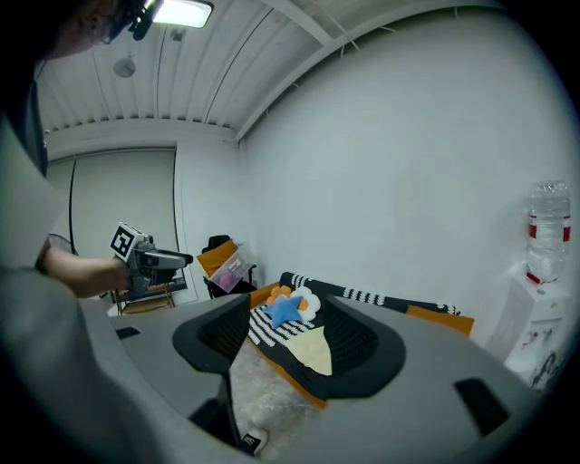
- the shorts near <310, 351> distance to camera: 0.720m.
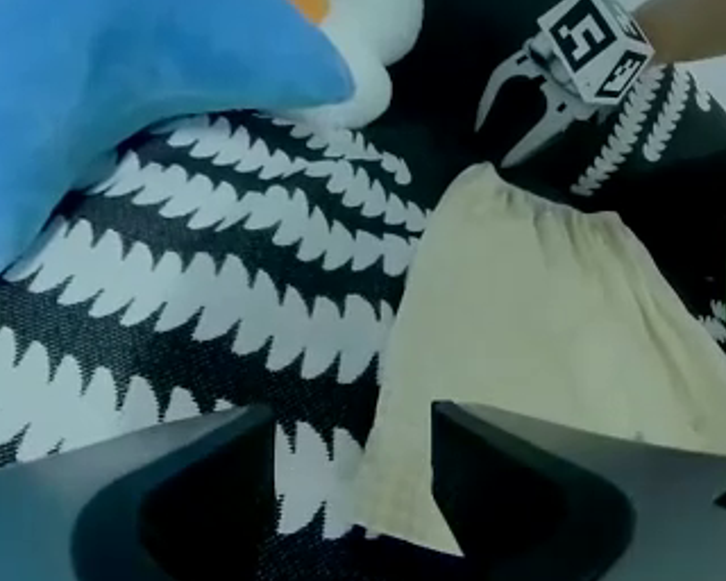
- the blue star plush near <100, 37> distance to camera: 0.115m.
